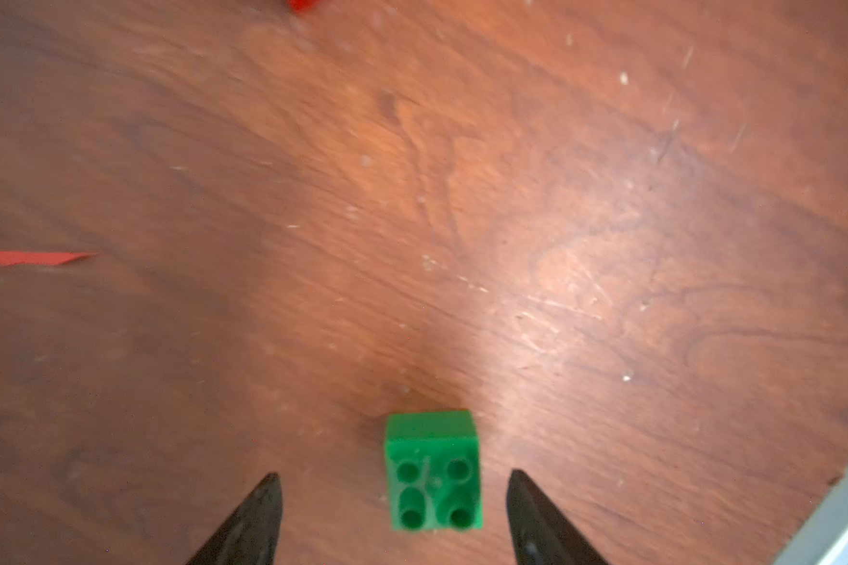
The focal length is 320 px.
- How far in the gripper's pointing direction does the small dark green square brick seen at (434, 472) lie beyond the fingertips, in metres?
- 0.008 m or so.
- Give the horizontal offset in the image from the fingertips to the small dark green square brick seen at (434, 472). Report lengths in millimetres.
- Roughly 12 mm right for the small dark green square brick seen at (434, 472).
